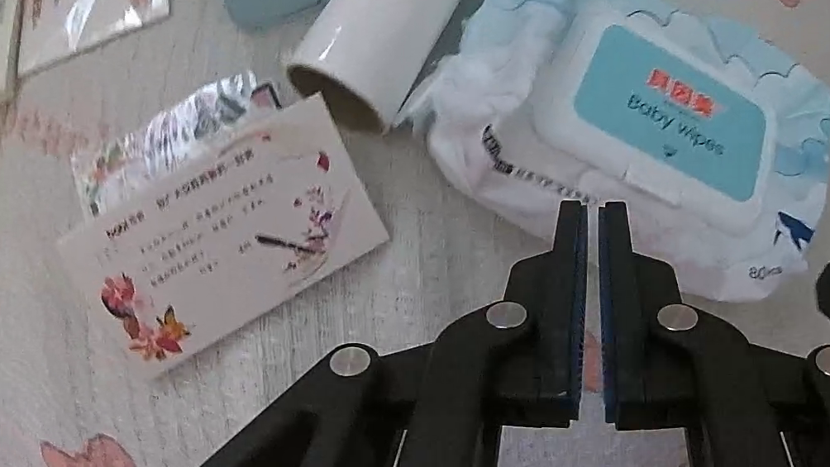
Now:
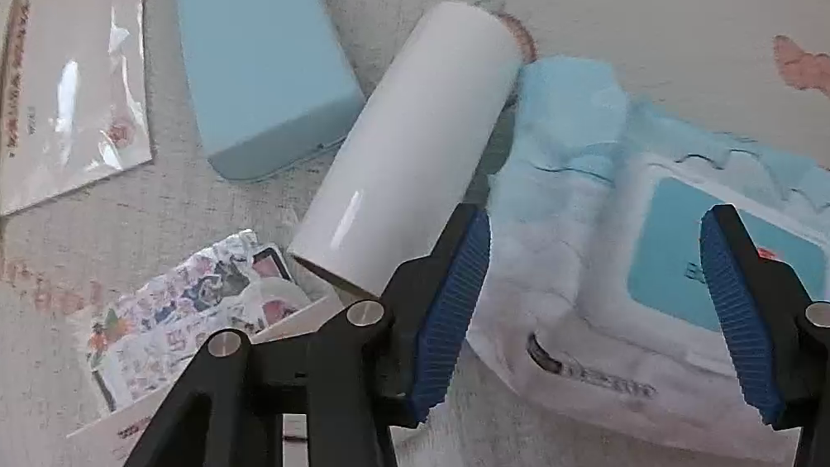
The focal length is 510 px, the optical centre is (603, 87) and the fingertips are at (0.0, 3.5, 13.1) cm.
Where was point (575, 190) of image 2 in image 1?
[533, 16]
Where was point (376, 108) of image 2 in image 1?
out of view
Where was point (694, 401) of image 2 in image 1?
[631, 215]
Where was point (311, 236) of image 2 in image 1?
[302, 55]
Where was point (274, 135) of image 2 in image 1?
out of view
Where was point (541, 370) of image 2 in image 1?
[492, 170]
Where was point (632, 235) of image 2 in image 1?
[582, 66]
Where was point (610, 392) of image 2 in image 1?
[553, 194]
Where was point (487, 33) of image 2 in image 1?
out of view
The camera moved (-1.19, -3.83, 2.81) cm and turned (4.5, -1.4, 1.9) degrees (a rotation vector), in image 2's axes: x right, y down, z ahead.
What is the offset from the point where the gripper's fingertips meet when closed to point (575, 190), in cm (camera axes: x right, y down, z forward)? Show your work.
Match in image 1: (533, 16)
Lens distortion: small
Without the rotation = (533, 16) rotated by (-4.5, 1.4, -1.9) degrees = (545, 59)
Shift in y = 59 - 190 = -131 px
Pixels from centre = 59 - 87 = -28 px
Depth = (focal length × move down - pixels from centre × move ahead) / shift = (510 × (-3.83) - (-28) × 2.81) / (-131) = (-1953.3 - (-78.68)) / (-131) = -1874.62 / (-131) = 14.3 cm
Right of the camera = (x - centre x) × depth / focal length = (575 - 603) × 14.3 / 510 = -0.8 cm
Down from the camera = (y - centre y) × depth / focal length = (190 - 87) × 14.3 / 510 = 2.9 cm
From the fingertips = (right, down, depth) - fingertips = (-0.8, 2.9, 14.3) - (0.0, 3.5, 13.1) = (-0.8, -0.6, 1.2) cm
Would closing now pinch that exact spot? maybe
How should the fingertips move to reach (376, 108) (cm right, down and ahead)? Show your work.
Match in image 1: out of view, so can't triangulate
Estimated depth ≈ 14.3 cm
Right of the camera ≈ -6.9 cm
Down from the camera ≈ 0.7 cm
From the fingertips = (right, down, depth) - fingertips = (-6.9, 0.7, 14.3) - (0.0, 3.5, 13.1) = (-6.9, -2.8, 1.2) cm
Would closing now pinch that exact spot? no
